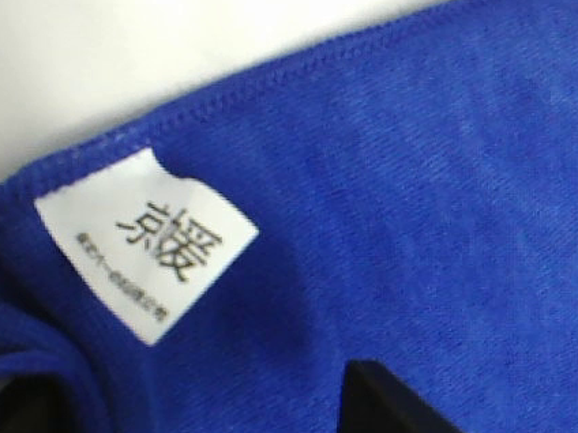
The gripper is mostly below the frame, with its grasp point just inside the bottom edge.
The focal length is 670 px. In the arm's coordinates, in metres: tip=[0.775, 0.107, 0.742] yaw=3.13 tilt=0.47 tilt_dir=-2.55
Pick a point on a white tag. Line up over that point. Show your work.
White tag: at (147, 245)
Where the gripper would land: (181, 399)
Error right in the picture ≈ -0.007 m
Error up in the picture ≈ 0.030 m
Picture right, in the arm's axes = (cos(yaw), sin(yaw)) = (cos(3.13), sin(3.13)) = (-1.000, 0.012)
Picture up, in the arm's axes = (-sin(yaw), cos(yaw)) = (-0.012, -1.000)
Move = error right × picture right + error up × picture up = -0.007 × (-1.000, 0.012) + 0.030 × (-0.012, -1.000) = (0.007, -0.030) m
Target = tip + move = (0.775, 0.107) + (0.007, -0.030) = (0.782, 0.077) m
Distance to move = √(0.007² + (-0.030)²) = 0.031 m
Already lined up (within 0.02 m)? 0.031 ≥ 0.02, so no
